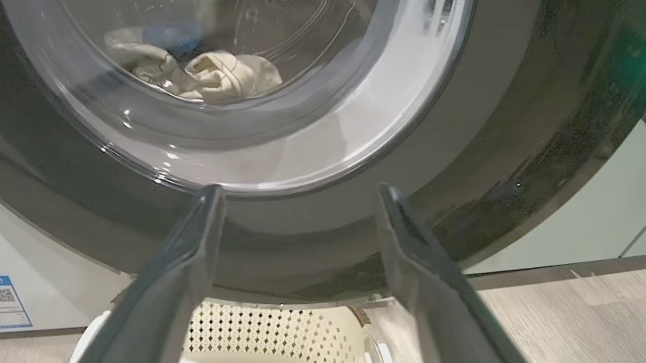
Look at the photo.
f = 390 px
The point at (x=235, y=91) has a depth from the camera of 42.5 cm.
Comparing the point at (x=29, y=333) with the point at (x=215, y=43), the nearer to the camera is the point at (x=215, y=43).
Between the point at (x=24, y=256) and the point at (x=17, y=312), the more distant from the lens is the point at (x=17, y=312).
